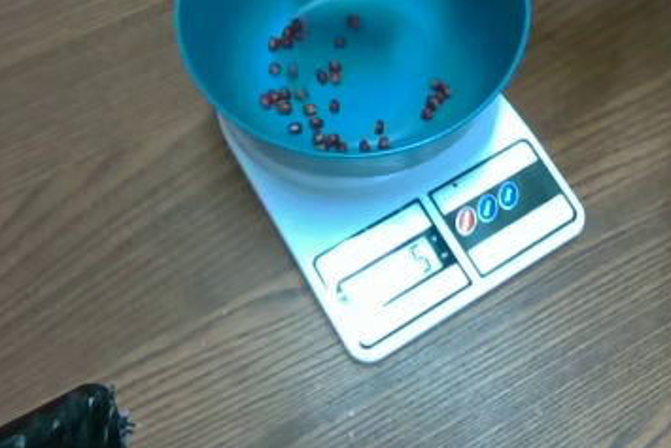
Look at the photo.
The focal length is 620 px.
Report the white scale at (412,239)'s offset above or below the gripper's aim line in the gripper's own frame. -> Shift 3.6in down.
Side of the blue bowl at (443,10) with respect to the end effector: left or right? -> It's right for the blue bowl at (443,10).
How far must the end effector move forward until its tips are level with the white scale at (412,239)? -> Around 8.7in forward.
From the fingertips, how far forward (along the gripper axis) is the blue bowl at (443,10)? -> 11.9in.
